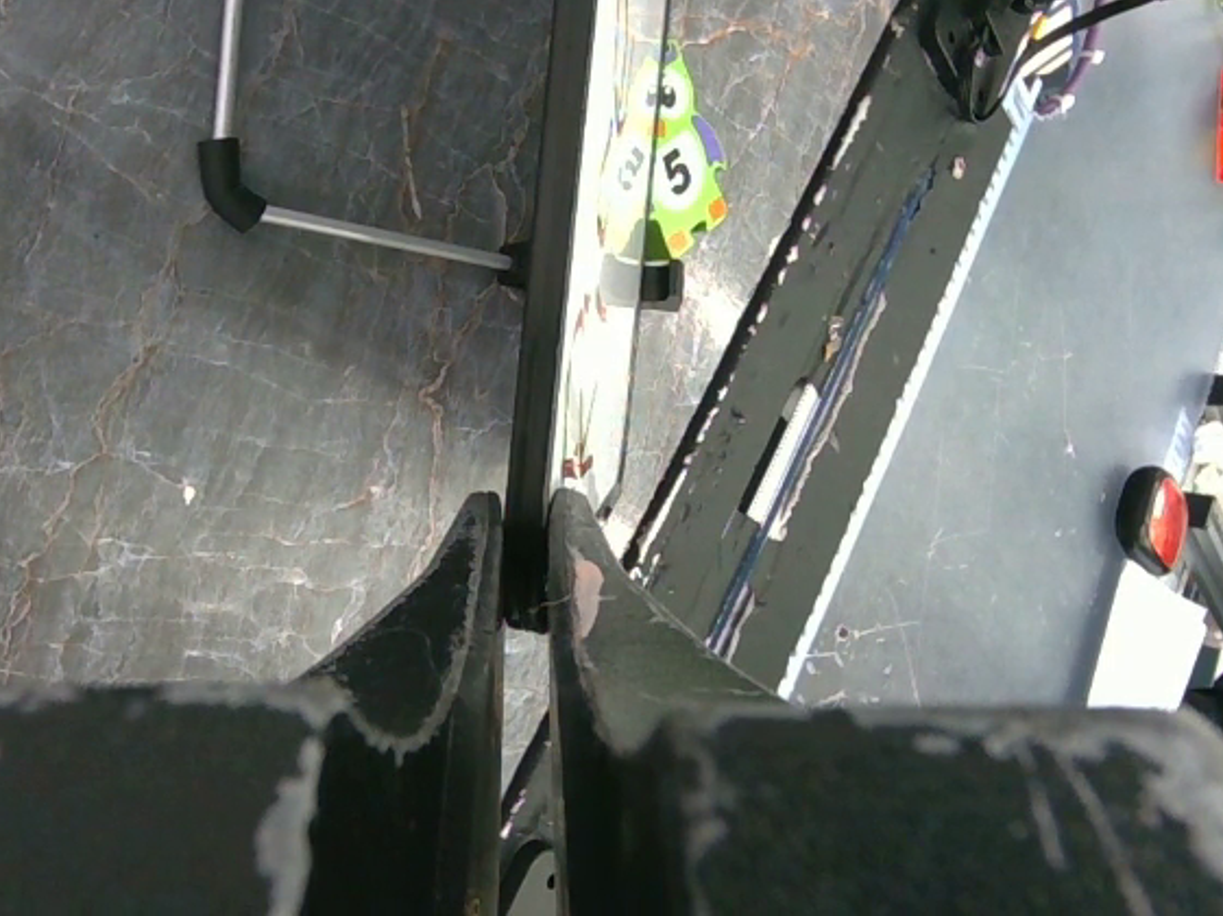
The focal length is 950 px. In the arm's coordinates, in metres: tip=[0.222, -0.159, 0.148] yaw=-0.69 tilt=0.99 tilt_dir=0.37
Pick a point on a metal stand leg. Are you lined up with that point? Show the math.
Metal stand leg: at (352, 234)
Going straight down, the gripper lands at: (227, 437)
Offset right in the picture ≈ 0.039 m
Offset up in the picture ≈ 0.058 m
Picture right, in the arm's axes = (cos(yaw), sin(yaw)) = (cos(-0.69), sin(-0.69)) = (0.771, -0.637)
Picture up, in the arm's axes = (-sin(yaw), cos(yaw)) = (0.637, 0.771)
Move = offset right * picture right + offset up * picture up = 0.039 * (0.771, -0.637) + 0.058 * (0.637, 0.771) = (0.067, 0.020) m
Goal = tip + move = (0.222, -0.159) + (0.067, 0.020) = (0.289, -0.139) m
Distance to move = sqrt(0.067^2 + 0.020^2) = 0.070 m
Lined up (within 0.02 m)? 0.070 >= 0.02, so no
